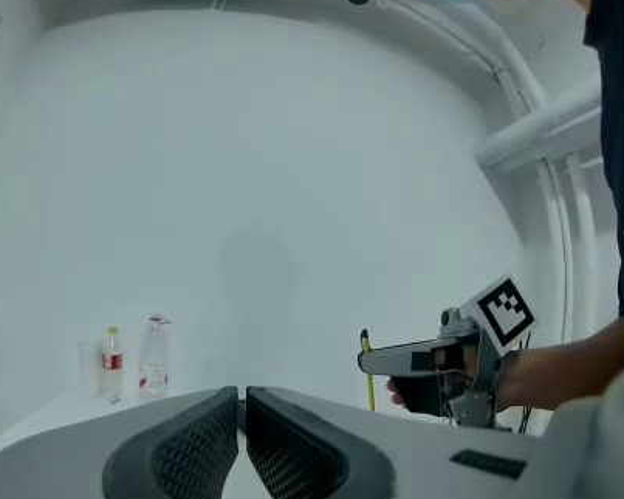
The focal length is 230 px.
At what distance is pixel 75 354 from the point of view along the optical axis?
1.493ft

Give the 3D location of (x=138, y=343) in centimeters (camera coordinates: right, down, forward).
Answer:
(-53.0, 29.6, 55.8)

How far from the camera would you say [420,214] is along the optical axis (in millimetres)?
1085

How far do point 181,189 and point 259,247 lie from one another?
0.340 meters

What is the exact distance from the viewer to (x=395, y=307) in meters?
0.946

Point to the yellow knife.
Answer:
(366,347)

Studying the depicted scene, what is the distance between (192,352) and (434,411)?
67.6 centimetres

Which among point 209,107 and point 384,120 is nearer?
point 209,107

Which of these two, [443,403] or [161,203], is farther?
[161,203]

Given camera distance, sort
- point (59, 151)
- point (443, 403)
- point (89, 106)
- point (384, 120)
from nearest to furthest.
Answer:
point (443, 403) < point (59, 151) < point (89, 106) < point (384, 120)

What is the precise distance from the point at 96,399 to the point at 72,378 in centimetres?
12.9

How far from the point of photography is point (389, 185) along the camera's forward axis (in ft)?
3.431

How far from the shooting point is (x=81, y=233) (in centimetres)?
54.2

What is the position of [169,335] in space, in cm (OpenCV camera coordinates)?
(-44.3, 27.6, 61.5)

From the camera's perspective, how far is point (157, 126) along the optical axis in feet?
2.358

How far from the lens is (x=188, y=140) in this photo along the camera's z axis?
755mm

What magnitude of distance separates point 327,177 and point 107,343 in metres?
0.981

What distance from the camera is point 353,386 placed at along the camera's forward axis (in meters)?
0.831
